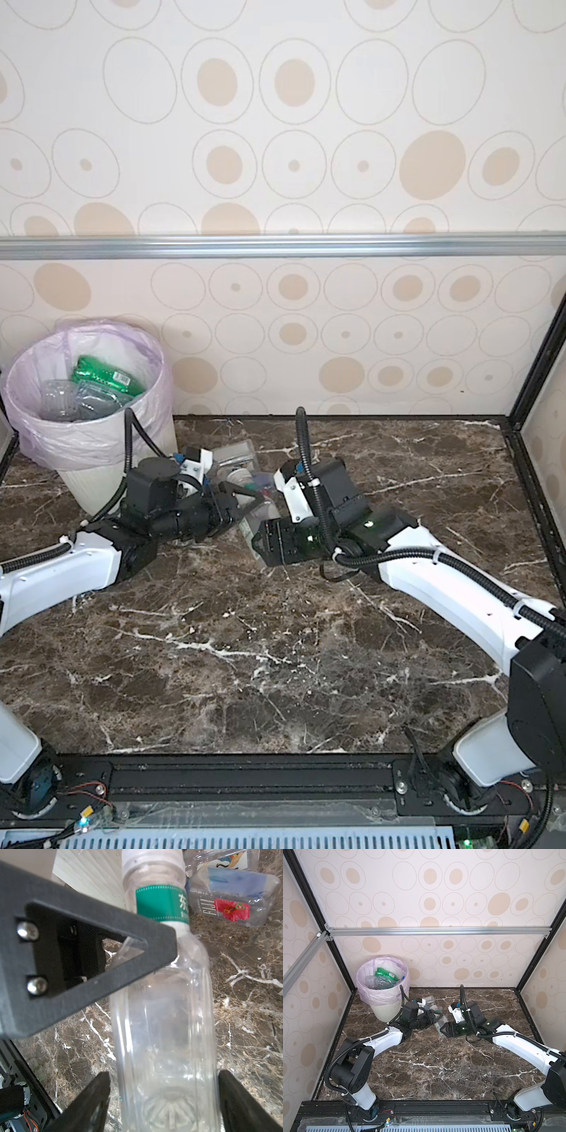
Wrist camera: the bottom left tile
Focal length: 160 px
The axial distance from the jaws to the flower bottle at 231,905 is 7.2 in.
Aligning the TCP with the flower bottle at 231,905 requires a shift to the right.
